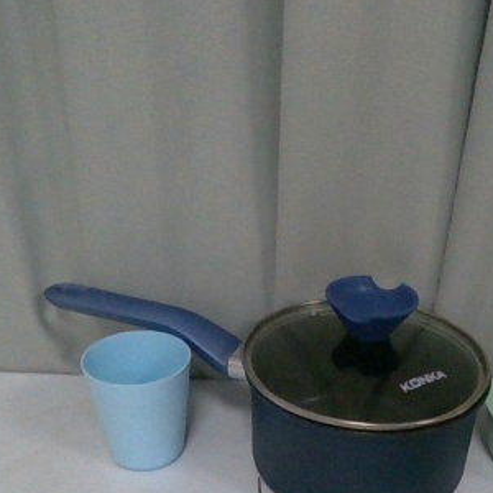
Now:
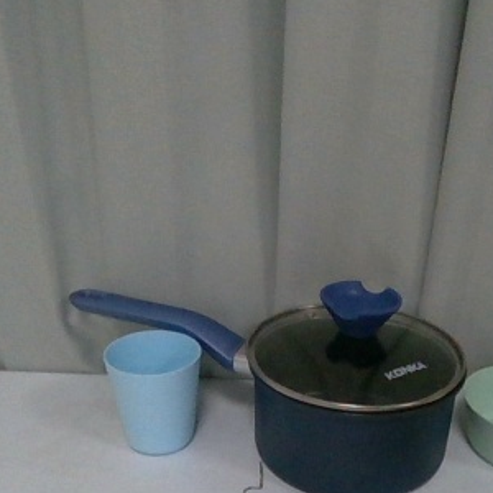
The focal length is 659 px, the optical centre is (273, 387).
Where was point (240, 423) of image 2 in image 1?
[237, 430]
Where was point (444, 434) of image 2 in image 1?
[464, 450]
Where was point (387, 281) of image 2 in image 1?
[400, 274]
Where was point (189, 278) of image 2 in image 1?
[178, 271]
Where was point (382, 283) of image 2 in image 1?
[394, 276]
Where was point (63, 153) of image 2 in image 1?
[32, 130]
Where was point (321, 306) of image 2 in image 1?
[326, 303]
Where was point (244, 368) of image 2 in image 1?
[239, 375]
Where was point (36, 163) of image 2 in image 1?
[2, 142]
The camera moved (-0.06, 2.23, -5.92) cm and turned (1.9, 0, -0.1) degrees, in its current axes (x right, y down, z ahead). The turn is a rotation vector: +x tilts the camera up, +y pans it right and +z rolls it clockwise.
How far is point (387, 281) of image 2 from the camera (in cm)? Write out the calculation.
Same point in image 1: (400, 274)
Lens distortion: small
Corrected for the turn = (400, 274) rotated by (-1.9, 0, 0.1) degrees = (400, 297)
Disparity in y = 297 − 281 = 16 px
Pixels from centre = 297 − 387 = -90 px
Depth = (focal length × move down − pixels from centre × move ahead) ÷ disparity = (659 × 2.23 − (-90) × (-5.92)) ÷ 16 = (1469.57 − 532.8) ÷ 16 = 936.77 ÷ 16 = 58.5 cm
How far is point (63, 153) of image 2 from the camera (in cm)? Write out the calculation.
Same point in image 1: (32, 130)
Lens distortion: small
Corrected for the turn = (32, 130) rotated by (-1.9, 0, 0.1) degrees = (35, 154)
Disparity in x = 35 − 63 = -28 px
Pixels from centre = 35 − 273 = -238 px
Depth = (focal length × move right − pixels from centre × move ahead) ÷ disparity = (659 × (-0.06) − (-238) × (-5.92)) ÷ (-28) = (-39.54 − 1408.96) ÷ (-28) = -1448.5 ÷ (-28) = 51.7 cm
